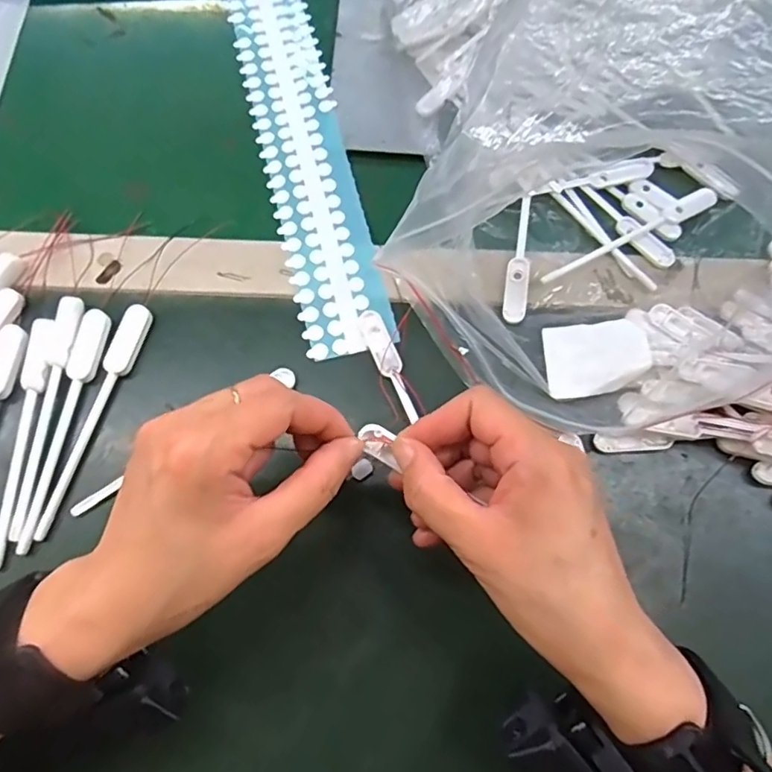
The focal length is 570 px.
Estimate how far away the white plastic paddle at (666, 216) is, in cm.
38.1
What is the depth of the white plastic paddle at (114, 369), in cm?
33.7
